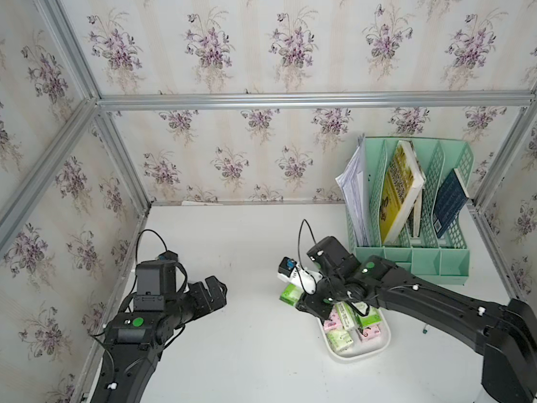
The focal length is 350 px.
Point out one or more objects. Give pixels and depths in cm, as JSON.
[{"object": "green tissue pack", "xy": [339, 339], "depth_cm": 88.5}, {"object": "white paper stack", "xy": [352, 180], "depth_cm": 87.9}, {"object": "dark blue notebook", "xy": [451, 197], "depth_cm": 106.1}, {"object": "yellow book", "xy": [404, 179], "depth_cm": 96.1}, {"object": "mint green desk organizer", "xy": [420, 245], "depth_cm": 111.6}]
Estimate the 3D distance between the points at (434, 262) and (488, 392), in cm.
56.4
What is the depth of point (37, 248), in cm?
77.8
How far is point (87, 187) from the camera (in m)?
0.958
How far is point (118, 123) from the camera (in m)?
1.028
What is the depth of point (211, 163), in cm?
115.3
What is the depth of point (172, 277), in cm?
60.8
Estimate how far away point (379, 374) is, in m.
0.863
